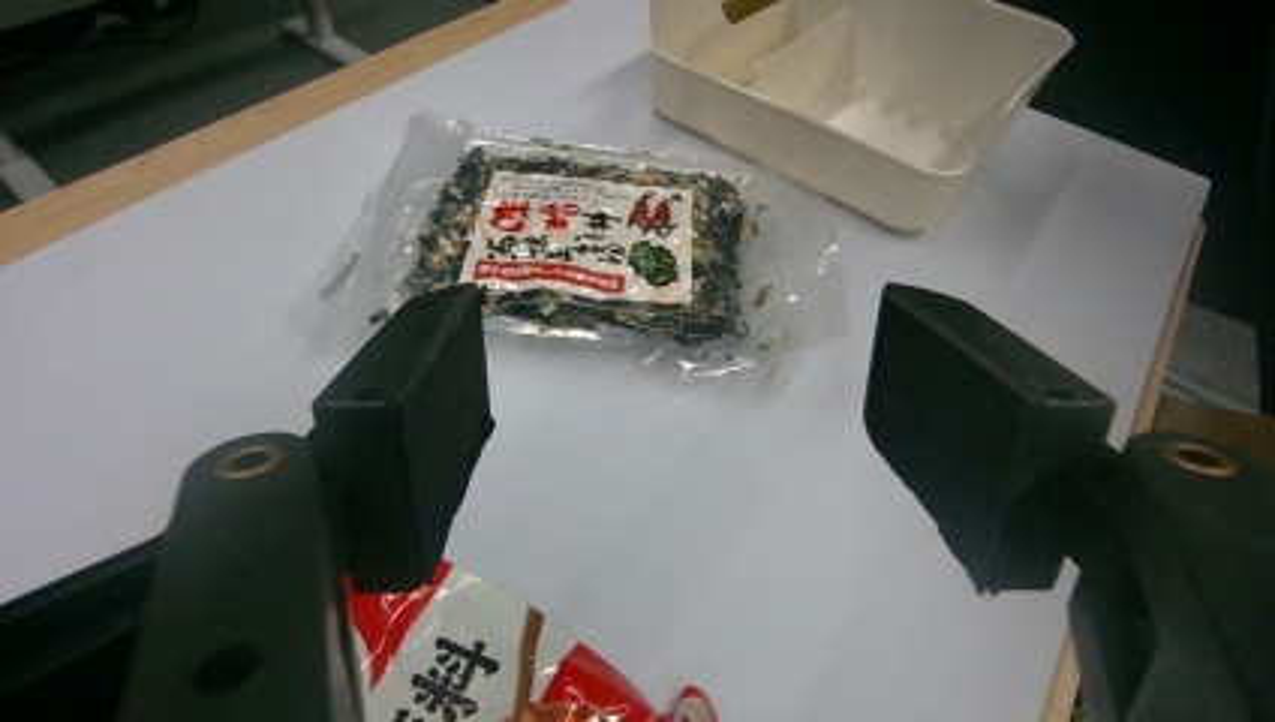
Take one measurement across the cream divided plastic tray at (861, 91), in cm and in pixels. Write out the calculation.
True span ~ 21.5 cm
Edges: (666, 115), (1014, 115)
Span in pixels = 1014 - 666 = 348 px
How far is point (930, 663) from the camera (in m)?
0.25
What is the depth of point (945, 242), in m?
0.41
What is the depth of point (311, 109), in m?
0.45
